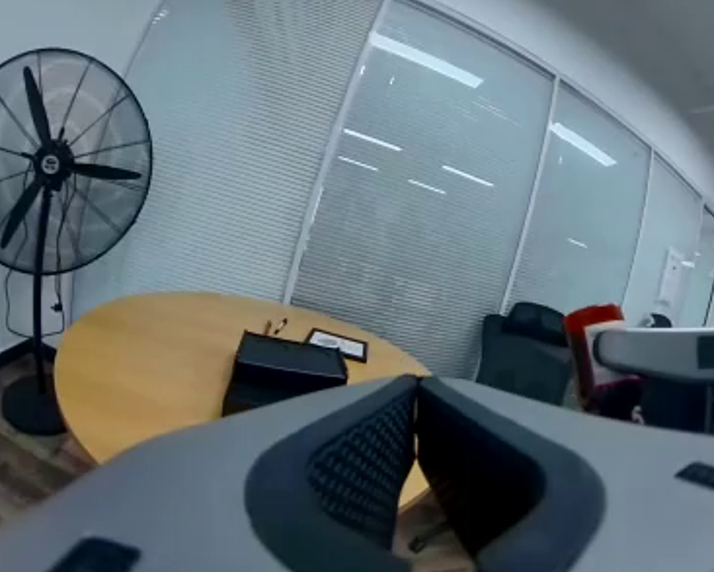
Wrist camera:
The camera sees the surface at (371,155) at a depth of 123.6 cm.
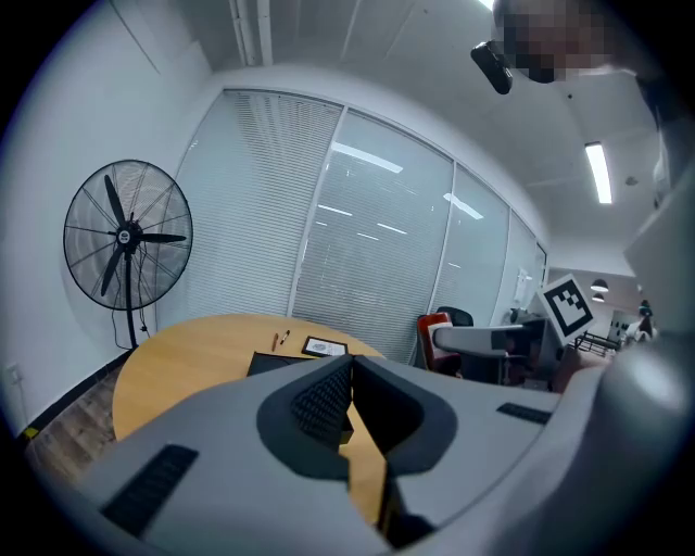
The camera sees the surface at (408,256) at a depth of 119.1 cm.
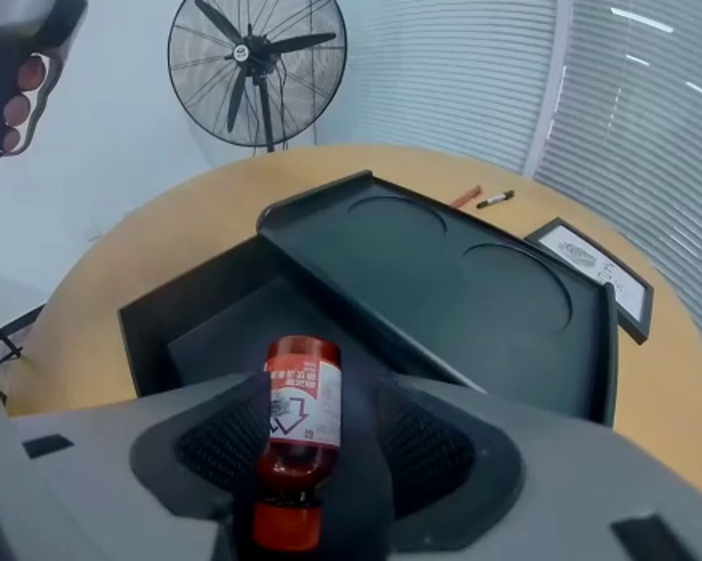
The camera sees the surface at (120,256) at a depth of 23.2 cm.
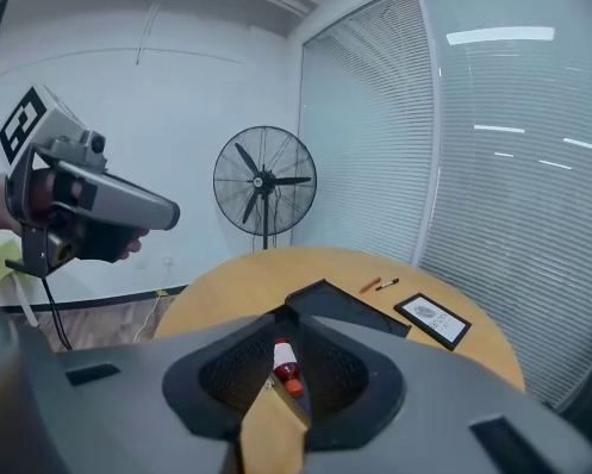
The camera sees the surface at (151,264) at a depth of 127.4 cm.
